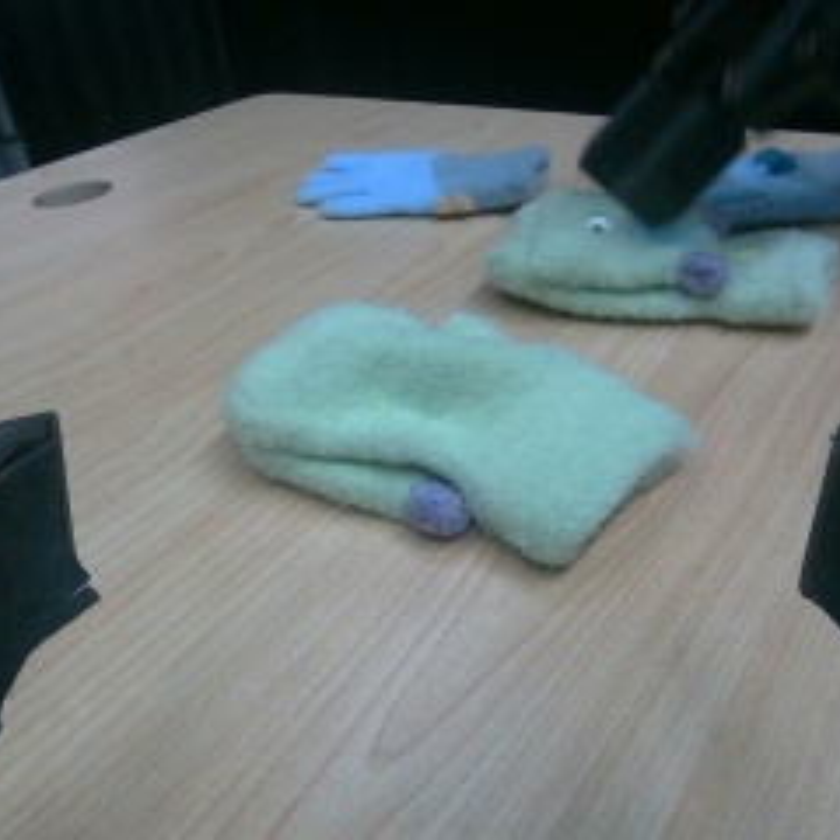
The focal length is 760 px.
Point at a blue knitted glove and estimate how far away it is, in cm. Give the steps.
Location: (411, 183)
Opposite edges: (302, 185), (543, 180)
Apparent span = √((543 − 302)² + (185 − 180)²) = 241 px
Actual span ≈ 12.9 cm
Depth = focal length × actual span / apparent span = 760 × 12.9 / 241 = 40.7 cm
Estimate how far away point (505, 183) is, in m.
0.355
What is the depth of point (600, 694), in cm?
14.7
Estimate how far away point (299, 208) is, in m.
0.400
